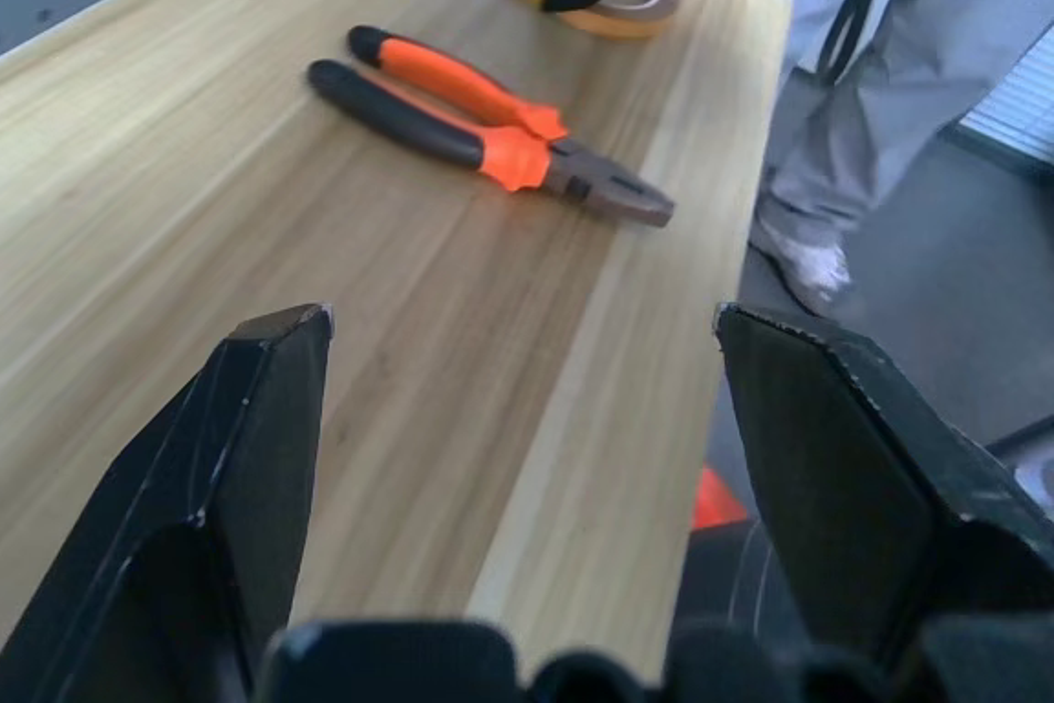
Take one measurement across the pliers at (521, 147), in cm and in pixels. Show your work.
Real size ≈ 14.9 cm
Endpoints: (369, 71), (667, 220)
Size in pixels = √((667 − 369)² + (220 − 71)²) = 333 px
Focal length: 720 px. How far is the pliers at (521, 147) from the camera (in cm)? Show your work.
Distance = focal length × real size / size in pixels = 720 × 14.9 / 333 = 32.2 cm
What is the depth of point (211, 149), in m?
0.278
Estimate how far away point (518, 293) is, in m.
0.274
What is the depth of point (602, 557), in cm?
22.0
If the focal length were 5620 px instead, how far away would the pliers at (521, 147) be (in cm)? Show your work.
Distance = focal length × real size / size in pixels = 5620 × 14.9 / 333 = 251.5 cm
